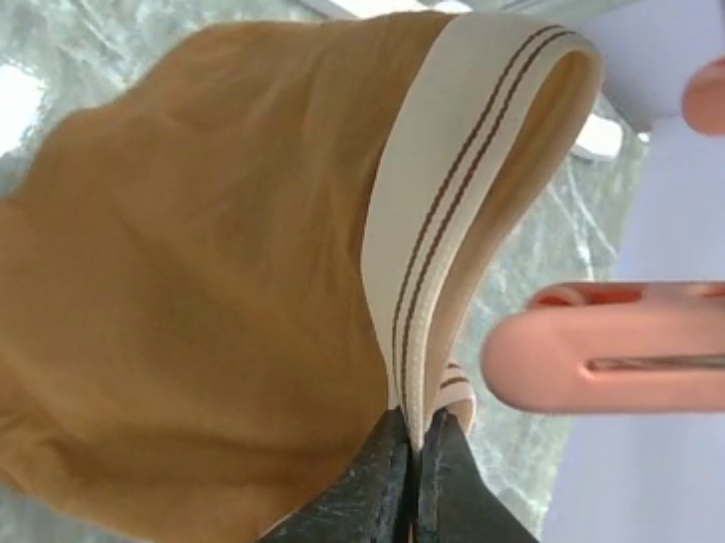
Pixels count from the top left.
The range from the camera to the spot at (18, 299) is 26 cm.
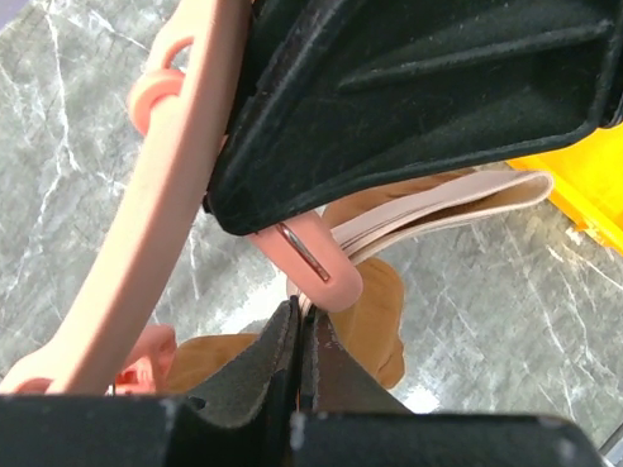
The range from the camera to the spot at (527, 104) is 10 cm.
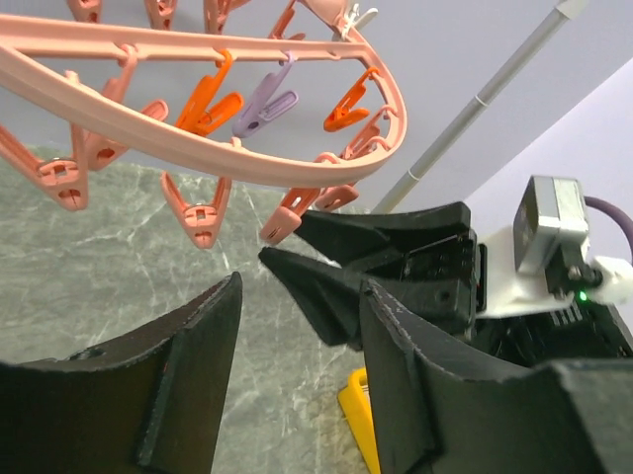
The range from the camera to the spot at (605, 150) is 81 cm.
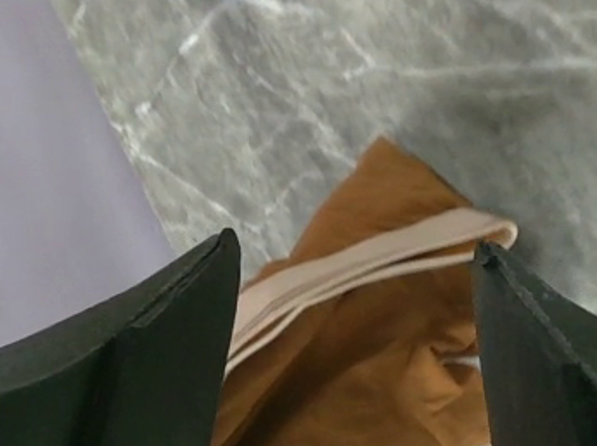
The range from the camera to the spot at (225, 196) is 54 cm.
